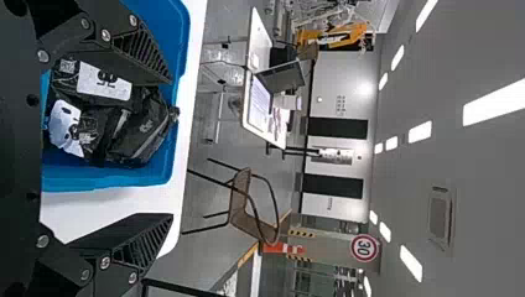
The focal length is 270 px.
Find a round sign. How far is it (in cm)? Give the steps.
Position in the image: (363, 245)
Endpoints: (364, 234), (364, 261)
Size in pixels = 261 − 234 = 27 px
True size ≈ 46.4 cm
Distance from the camera = focal length × true size / size in pixels = 270 × 46.4 / 27 = 464.0 cm
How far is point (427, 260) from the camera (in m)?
4.106
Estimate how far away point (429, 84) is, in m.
4.818
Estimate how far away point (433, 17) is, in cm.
493.0
